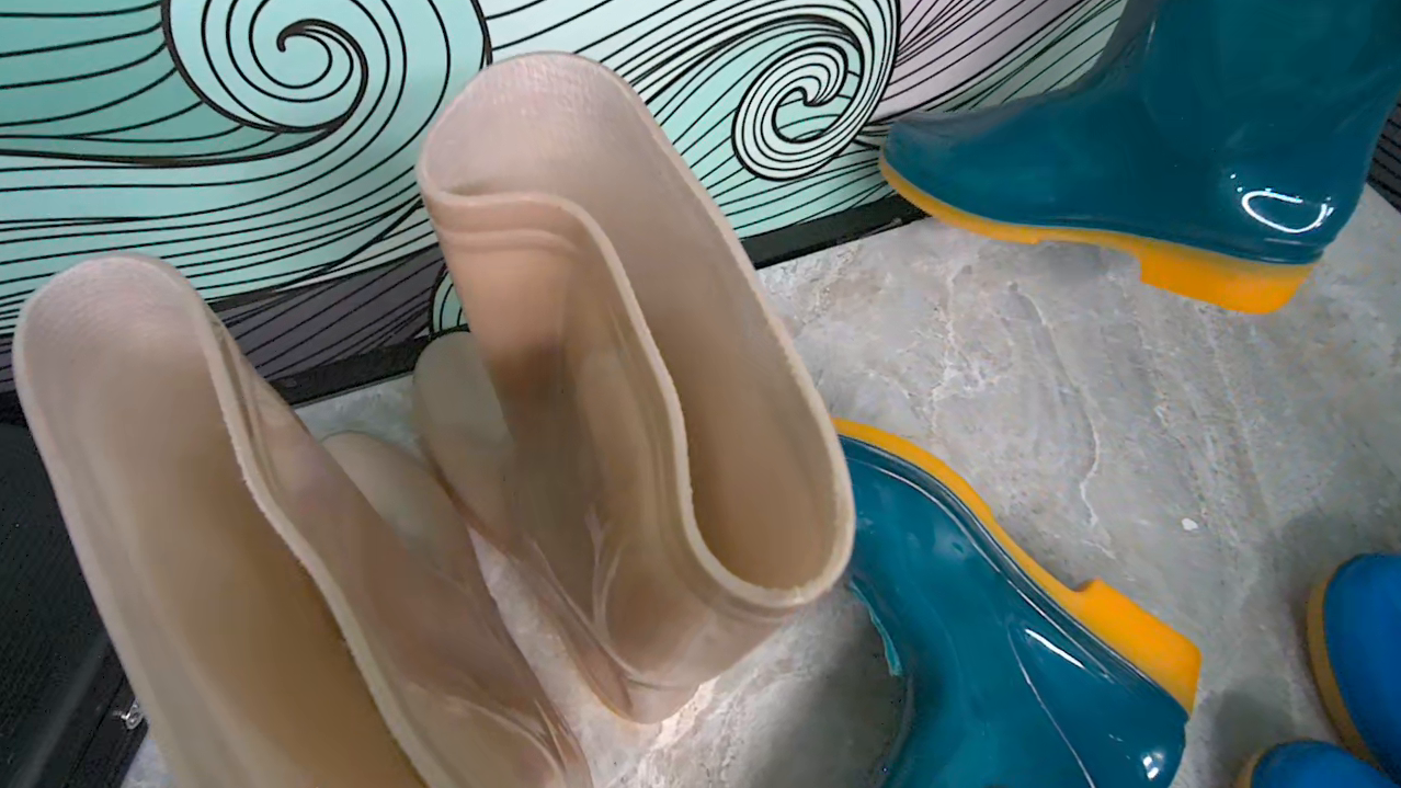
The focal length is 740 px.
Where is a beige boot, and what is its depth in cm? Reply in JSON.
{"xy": [558, 218], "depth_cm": 18.3}
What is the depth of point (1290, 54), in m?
0.332
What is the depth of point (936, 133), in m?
0.477
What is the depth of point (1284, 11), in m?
0.326
